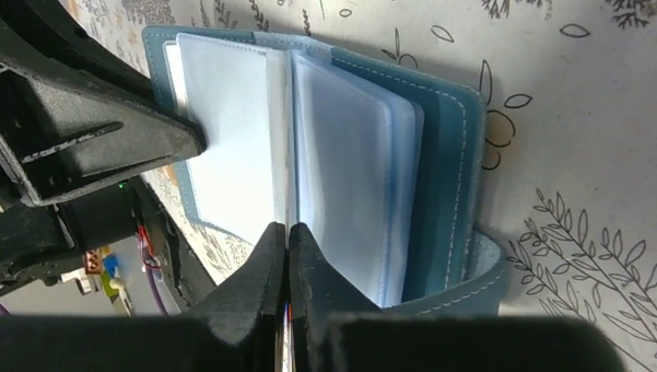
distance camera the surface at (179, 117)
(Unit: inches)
8 inches.
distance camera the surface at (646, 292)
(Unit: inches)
4 inches.
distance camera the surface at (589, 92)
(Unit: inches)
4 inches.
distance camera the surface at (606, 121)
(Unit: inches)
4 inches.
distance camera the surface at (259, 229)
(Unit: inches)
8 inches.
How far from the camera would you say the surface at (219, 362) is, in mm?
39 millimetres.
